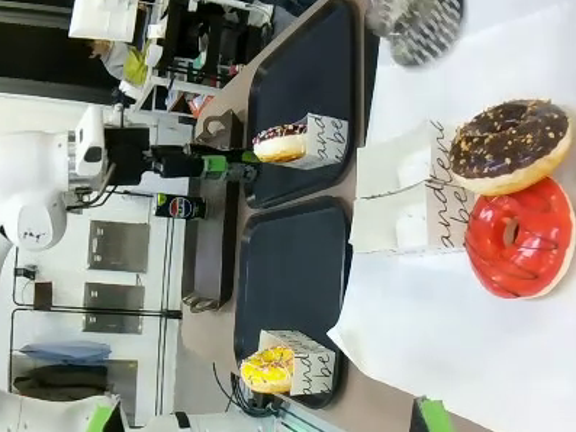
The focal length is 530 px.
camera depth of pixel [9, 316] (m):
3.03
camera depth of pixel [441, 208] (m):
0.41
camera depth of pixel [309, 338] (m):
0.64
